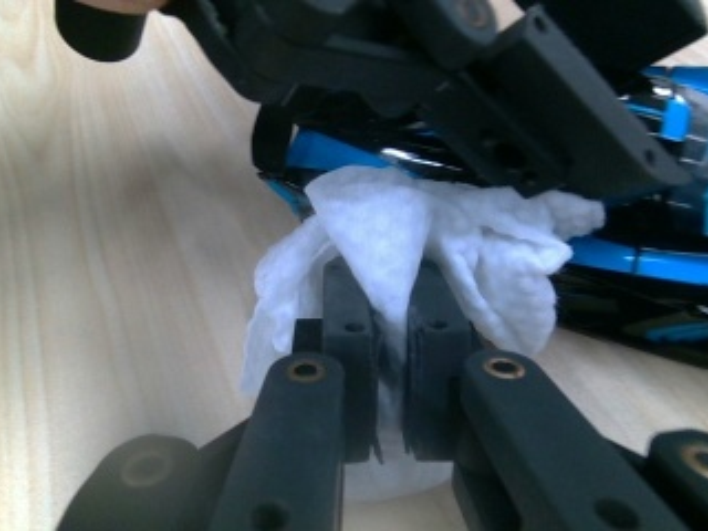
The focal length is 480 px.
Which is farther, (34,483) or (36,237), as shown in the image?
(36,237)

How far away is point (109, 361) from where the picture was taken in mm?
125

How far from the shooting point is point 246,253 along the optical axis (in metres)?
0.137

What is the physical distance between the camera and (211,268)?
5.37 inches

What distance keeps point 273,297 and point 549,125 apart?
5.8 centimetres

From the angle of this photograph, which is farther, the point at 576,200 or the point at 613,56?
the point at 613,56

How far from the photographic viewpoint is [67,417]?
11.8cm

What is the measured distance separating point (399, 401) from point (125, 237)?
111 millimetres

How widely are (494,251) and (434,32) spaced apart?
37mm

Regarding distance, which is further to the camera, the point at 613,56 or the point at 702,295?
the point at 613,56

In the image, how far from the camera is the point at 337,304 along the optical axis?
7.8 centimetres

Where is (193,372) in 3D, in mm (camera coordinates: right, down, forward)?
(-40, 27, 119)

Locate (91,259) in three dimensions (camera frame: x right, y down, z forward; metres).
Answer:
(-0.082, -0.002, 0.146)

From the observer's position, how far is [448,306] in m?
0.075

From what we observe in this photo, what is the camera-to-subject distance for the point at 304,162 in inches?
4.62

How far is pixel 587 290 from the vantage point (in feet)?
0.319

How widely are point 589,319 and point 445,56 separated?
0.222ft

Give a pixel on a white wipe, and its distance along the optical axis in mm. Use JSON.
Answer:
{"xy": [421, 251], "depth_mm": 85}
